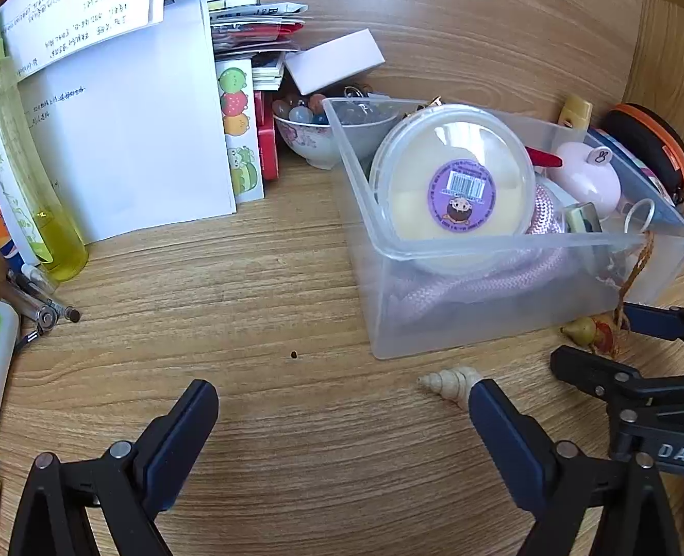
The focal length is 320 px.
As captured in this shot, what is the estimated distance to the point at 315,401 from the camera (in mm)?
130

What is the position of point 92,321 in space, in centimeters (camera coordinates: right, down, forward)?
(-15.5, 2.5, 15.0)

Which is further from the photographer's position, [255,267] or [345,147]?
[255,267]

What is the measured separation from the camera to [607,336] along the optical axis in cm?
13.6

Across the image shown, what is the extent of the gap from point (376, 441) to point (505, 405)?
5.7cm

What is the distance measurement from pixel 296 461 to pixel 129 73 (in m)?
0.227

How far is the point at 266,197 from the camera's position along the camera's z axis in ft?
0.777

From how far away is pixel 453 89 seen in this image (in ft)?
0.966

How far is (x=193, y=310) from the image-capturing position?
161 millimetres

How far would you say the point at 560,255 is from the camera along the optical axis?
0.102m

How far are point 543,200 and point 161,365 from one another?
21.0 cm

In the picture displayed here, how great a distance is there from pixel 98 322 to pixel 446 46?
1.275 feet

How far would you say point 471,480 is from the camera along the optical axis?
104mm

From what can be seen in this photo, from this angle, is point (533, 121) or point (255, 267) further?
point (533, 121)

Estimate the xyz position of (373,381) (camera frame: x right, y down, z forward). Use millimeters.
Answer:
(14, 46, 137)

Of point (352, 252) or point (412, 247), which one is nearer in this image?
point (412, 247)

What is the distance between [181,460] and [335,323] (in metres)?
0.101

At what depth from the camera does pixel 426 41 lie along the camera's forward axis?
251 mm

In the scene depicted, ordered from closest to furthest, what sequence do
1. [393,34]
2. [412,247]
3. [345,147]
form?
[412,247]
[345,147]
[393,34]

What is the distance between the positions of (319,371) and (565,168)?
0.195m

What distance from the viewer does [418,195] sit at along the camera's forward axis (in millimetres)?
110

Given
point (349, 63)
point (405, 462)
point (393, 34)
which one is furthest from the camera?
point (393, 34)

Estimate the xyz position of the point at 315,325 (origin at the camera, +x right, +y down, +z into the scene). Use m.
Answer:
(-0.013, 0.024, 0.157)
